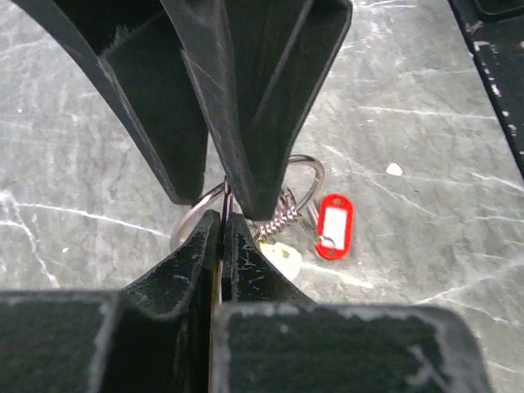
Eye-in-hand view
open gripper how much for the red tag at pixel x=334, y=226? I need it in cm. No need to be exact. I'd say 2 centimeters.
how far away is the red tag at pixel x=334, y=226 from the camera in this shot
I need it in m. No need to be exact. Close to 0.27 meters.
